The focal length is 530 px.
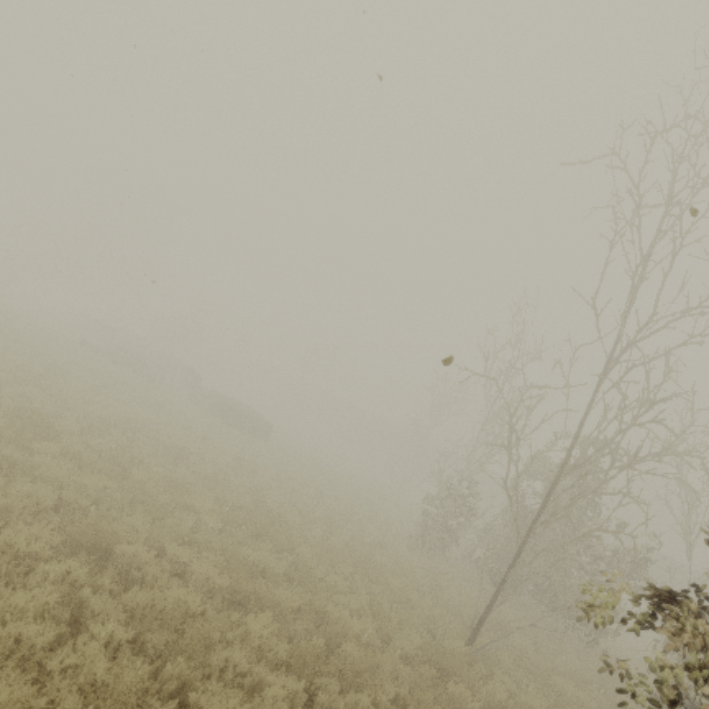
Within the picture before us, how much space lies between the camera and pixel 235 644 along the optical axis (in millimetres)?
6873

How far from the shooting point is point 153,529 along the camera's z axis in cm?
905

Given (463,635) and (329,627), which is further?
(463,635)

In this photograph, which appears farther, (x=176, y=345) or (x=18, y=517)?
(x=176, y=345)

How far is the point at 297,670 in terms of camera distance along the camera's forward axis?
6938 millimetres

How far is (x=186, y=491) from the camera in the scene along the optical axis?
13516 mm

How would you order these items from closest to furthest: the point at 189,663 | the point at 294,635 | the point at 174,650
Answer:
1. the point at 189,663
2. the point at 174,650
3. the point at 294,635

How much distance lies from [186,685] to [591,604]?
455 centimetres

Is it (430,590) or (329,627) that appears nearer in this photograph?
(329,627)

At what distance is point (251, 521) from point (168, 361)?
23874mm

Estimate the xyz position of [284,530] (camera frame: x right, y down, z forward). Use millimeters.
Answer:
(-1677, 4372, 12456)

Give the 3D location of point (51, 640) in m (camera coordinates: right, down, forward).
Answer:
(-3.20, 3.07, 5.44)

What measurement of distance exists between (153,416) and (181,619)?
14.4 m

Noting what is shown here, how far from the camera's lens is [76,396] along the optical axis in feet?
56.7

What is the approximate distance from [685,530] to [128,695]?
18.3m

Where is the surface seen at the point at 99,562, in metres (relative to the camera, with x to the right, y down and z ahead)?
(-3.78, 3.15, 7.73)

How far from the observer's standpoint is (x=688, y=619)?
3.15m

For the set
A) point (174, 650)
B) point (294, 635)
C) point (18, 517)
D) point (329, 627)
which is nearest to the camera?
point (174, 650)
